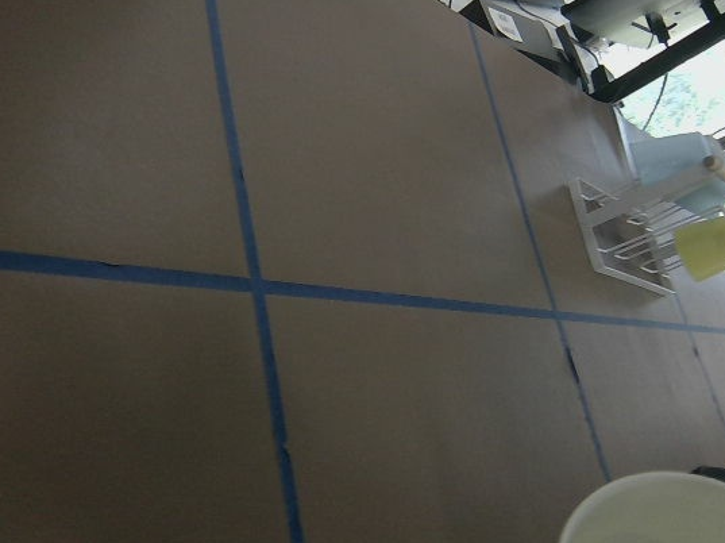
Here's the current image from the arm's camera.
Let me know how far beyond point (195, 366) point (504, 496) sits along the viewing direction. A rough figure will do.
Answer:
Roughly 0.09 m
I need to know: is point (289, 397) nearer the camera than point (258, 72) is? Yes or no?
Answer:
Yes
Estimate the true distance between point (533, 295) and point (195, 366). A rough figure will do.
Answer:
Roughly 0.32 m
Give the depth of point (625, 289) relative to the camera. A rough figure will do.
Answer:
Roughly 0.66 m
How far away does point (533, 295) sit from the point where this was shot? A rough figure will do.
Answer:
Roughly 0.56 m
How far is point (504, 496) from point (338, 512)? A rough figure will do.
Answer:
Roughly 0.14 m
